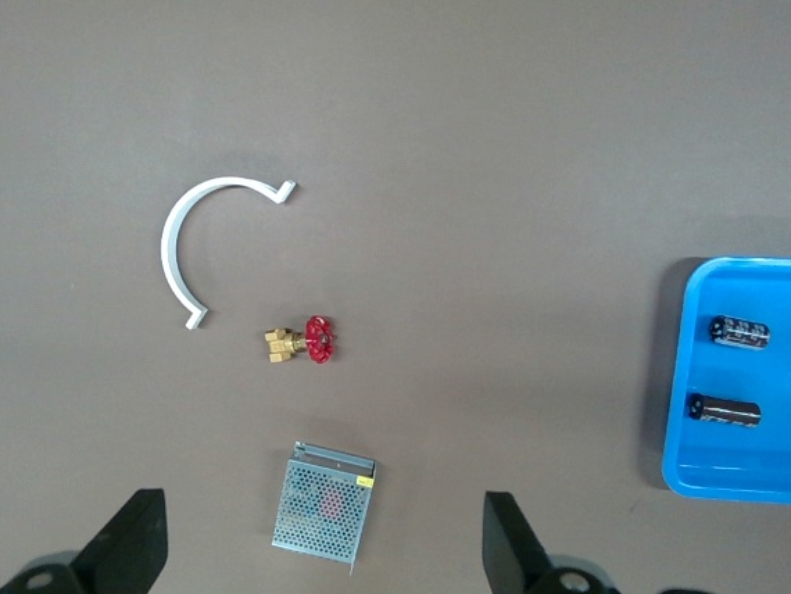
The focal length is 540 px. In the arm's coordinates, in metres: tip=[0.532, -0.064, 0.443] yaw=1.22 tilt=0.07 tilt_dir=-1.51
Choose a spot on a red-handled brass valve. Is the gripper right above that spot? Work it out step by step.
Red-handled brass valve: pixel (285, 343)
Where the gripper would land: (375, 326)
Offset right in the picture: about -0.099 m
Offset up in the picture: about -0.015 m
Picture right, in the arm's axes = (cos(yaw), sin(yaw)) = (cos(1.22), sin(1.22)) = (0.344, 0.939)
Picture up, in the arm's axes = (-sin(yaw), cos(yaw)) = (-0.939, 0.344)
Move = offset right * picture right + offset up * picture up = -0.099 * (0.344, 0.939) + (-0.015) * (-0.939, 0.344) = (-0.020, -0.098) m
Target = tip + move = (0.532, -0.064) + (-0.020, -0.098) = (0.512, -0.162) m
Distance to move = sqrt((-0.020)^2 + (-0.098)^2) = 0.100 m
Lined up (within 0.02 m)? 0.100 >= 0.02, so no
